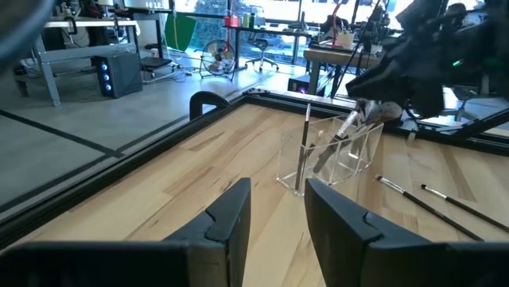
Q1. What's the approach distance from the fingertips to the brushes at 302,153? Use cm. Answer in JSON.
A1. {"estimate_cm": 23.0}

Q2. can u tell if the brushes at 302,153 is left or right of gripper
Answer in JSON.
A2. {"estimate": "right"}

